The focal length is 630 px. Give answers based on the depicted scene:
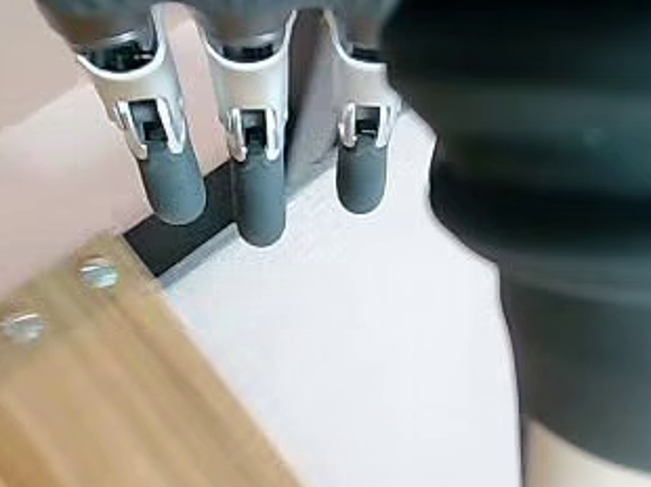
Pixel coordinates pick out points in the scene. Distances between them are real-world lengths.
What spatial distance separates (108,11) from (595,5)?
53 mm

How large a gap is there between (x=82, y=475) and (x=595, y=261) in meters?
0.159

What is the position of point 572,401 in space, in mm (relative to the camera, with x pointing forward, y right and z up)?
(64, 25, -16)

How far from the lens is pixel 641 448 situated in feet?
0.204

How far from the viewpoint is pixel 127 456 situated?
17.3cm

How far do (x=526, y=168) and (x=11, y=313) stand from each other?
0.166m

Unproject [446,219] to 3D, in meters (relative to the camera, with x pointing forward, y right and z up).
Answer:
(0.067, 0.012, 0.002)

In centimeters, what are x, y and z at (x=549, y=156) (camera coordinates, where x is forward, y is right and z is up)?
(5.5, 1.9, 0.7)

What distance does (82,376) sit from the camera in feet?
0.582

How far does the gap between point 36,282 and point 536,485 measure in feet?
0.518

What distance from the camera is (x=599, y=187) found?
0.182 feet

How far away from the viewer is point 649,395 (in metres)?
0.059

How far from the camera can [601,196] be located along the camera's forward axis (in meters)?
0.055

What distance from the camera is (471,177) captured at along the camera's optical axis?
6.2 centimetres

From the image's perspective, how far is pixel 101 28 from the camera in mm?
86

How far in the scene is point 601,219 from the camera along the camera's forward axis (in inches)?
2.13
